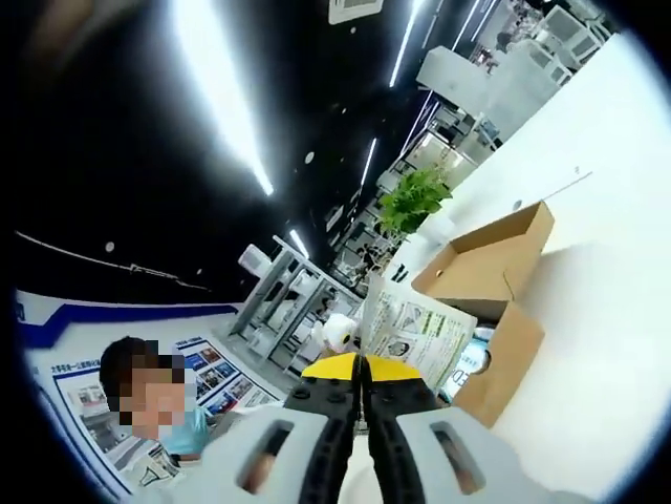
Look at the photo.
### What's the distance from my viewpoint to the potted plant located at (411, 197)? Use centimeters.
I'd say 83.7 centimeters.

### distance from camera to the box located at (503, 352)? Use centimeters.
Around 18.1 centimeters.

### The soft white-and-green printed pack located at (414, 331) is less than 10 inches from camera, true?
yes

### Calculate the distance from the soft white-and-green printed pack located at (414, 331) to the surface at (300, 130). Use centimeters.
Estimated: 313.0 centimeters.

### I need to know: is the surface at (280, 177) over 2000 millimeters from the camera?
yes

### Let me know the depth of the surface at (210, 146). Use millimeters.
Roughly 1630 millimeters from the viewpoint.

